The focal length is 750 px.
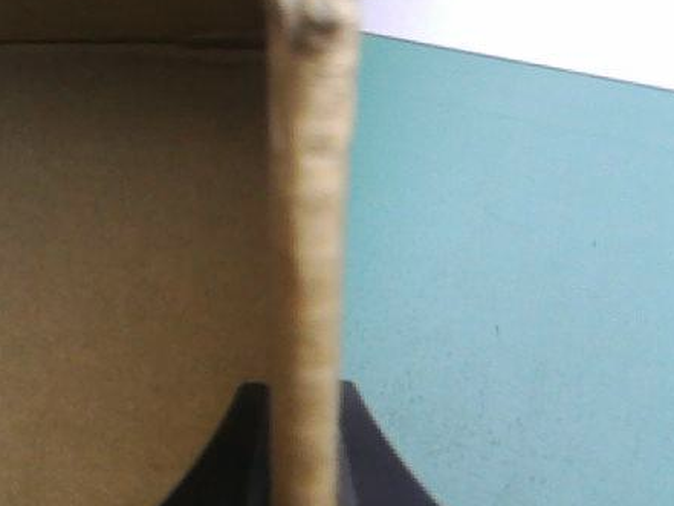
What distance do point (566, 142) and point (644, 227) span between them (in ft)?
0.26

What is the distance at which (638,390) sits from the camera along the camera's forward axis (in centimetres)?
45.3

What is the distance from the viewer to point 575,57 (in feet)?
1.83

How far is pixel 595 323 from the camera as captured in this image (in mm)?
473

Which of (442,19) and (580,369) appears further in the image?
(442,19)

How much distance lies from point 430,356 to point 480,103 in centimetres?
19.9

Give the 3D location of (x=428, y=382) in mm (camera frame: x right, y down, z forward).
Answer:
(54, 77, 456)

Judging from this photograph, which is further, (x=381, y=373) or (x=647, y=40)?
(x=647, y=40)

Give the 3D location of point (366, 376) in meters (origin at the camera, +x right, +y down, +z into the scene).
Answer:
(0.017, 0.075, 0.458)

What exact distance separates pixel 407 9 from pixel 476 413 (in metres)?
0.30

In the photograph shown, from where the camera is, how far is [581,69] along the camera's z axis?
1.836 ft

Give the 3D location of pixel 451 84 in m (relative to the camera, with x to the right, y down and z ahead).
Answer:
(0.084, -0.124, 0.563)

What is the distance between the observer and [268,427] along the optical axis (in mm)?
101

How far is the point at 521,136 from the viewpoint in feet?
1.77

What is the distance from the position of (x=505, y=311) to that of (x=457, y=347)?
0.128 ft

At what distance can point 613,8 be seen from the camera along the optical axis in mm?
552

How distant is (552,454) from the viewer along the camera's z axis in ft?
1.43

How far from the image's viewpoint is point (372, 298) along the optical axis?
0.48 metres

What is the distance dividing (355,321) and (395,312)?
26mm

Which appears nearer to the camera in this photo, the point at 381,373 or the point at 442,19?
the point at 381,373

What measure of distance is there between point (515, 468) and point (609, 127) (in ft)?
0.82
